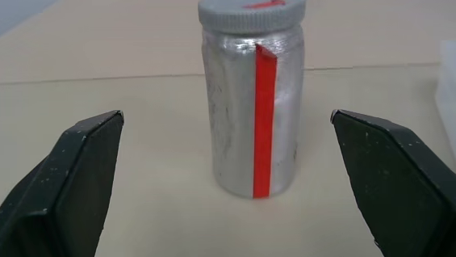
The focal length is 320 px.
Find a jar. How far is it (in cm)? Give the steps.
Location: (253, 111)
Edge pixels: (207, 91), (301, 91)
Apparent size = 301 - 207 = 94 px
Physical size ≈ 4.7 cm
Depth = focal length * physical size / apparent size = 320 * 4.7 / 94 = 16.0 cm
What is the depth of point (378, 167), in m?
0.078
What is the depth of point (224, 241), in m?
0.161
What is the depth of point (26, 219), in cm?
5.7
